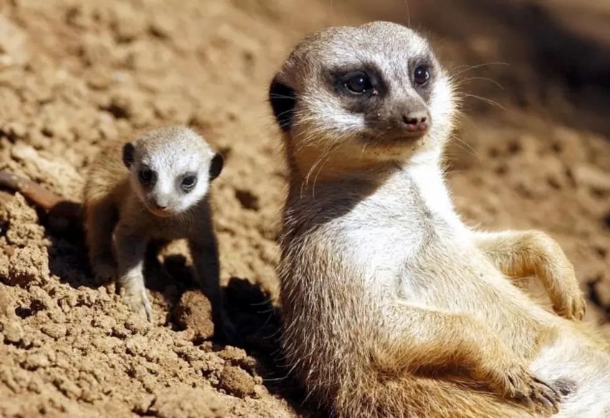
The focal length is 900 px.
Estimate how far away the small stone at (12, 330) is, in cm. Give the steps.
Edge pixels: (13, 320), (13, 343)
Actual span ≈ 10.0 cm
Span in pixels = 343 − 320 = 23 px
Distance from the camera = focal length × actual span / span in pixels = 900 × 10.0 / 23 = 391.3 cm
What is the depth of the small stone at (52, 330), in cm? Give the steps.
Edge pixels: (41, 330), (66, 332)
Actual span ≈ 11.6 cm
Span in pixels = √((66 − 41)² + (332 − 330)²) = 25 px
Distance from the camera = focal length × actual span / span in pixels = 900 × 11.6 / 25 = 417.6 cm
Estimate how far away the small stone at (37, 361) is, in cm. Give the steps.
Edge pixels: (22, 365), (47, 357)
Actual span ≈ 10.9 cm
Span in pixels = √((47 − 22)² + (365 − 357)²) = 26 px
Distance from the camera = focal length × actual span / span in pixels = 900 × 10.9 / 26 = 377.3 cm
